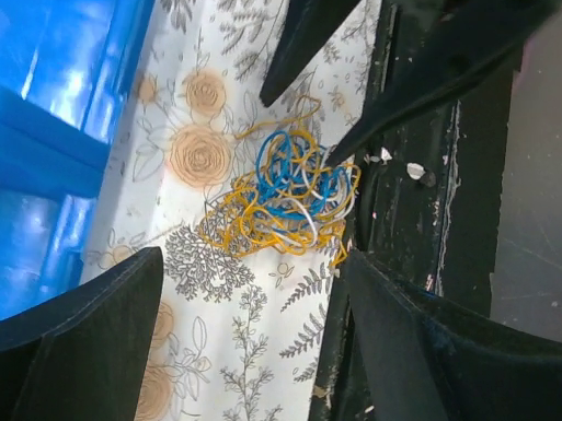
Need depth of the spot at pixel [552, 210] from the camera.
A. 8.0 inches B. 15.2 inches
B
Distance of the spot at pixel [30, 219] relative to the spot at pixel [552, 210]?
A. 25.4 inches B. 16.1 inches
B
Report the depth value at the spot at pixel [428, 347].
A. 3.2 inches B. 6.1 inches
A
